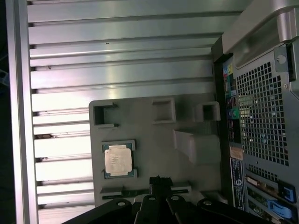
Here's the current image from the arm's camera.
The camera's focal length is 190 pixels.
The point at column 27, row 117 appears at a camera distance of 316 millimetres.
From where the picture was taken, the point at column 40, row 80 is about 320 millimetres away.
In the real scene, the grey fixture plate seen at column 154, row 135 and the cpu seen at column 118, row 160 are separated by 72 millimetres, point to point.
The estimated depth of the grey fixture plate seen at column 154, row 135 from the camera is 314 millimetres.
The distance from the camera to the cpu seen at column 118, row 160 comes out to 297 millimetres.
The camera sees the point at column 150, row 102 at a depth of 316 millimetres.
